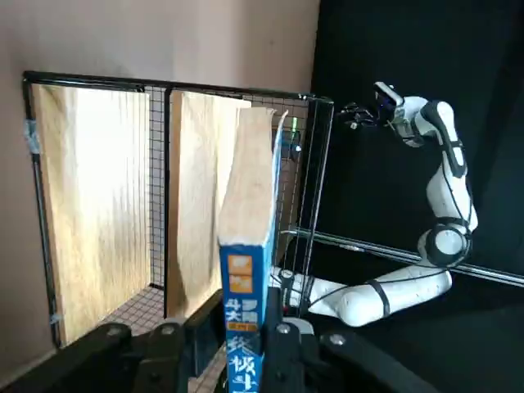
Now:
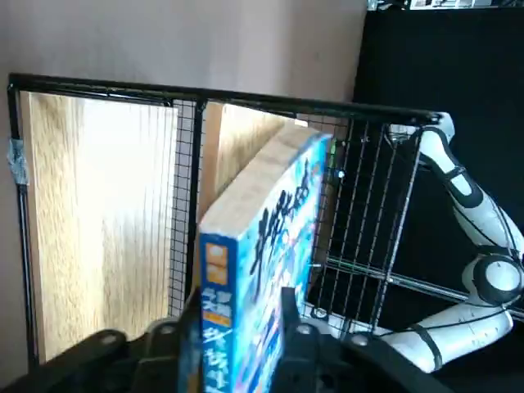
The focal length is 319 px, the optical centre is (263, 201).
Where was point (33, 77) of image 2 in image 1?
[40, 72]
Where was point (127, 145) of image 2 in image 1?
[111, 124]
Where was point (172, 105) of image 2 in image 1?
[144, 90]
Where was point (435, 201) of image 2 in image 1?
[388, 172]
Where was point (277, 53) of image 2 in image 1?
[234, 42]
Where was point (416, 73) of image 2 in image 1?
[367, 55]
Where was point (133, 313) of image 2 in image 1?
[123, 260]
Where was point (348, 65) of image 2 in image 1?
[305, 49]
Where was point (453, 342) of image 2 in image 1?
[400, 295]
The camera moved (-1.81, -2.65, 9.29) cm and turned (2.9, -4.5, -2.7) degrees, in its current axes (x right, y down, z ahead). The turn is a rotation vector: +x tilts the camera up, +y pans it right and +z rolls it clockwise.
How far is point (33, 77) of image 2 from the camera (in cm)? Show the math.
In image 1: (40, 72)
Lens distortion: small
Corrected for the turn = (40, 72) rotated by (-2.9, 4.5, 2.7) degrees = (85, 87)
Parallax in x = 85 - 33 = 52 px
Pixels from centre = 85 - 263 = -178 px
Depth = (focal length · move right - pixels from centre · move ahead) / parallax = (319 · (-1.81) - (-178) · 9.29) / 52 = (-577.39 - (-1653.62)) / 52 = 1076.23 / 52 = 20.7 cm
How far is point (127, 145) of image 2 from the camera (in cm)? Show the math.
In image 1: (111, 124)
Lens distortion: small
Corrected for the turn = (111, 124) rotated by (-2.9, 4.5, 2.7) degrees = (145, 137)
Parallax in x = 145 - 127 = 18 px
Pixels from centre = 145 - 263 = -118 px
Depth = (focal length · move right - pixels from centre · move ahead) / parallax = (319 · (-1.81) - (-118) · 9.29) / 18 = (-577.39 - (-1096.22)) / 18 = 518.83 / 18 = 28.8 cm
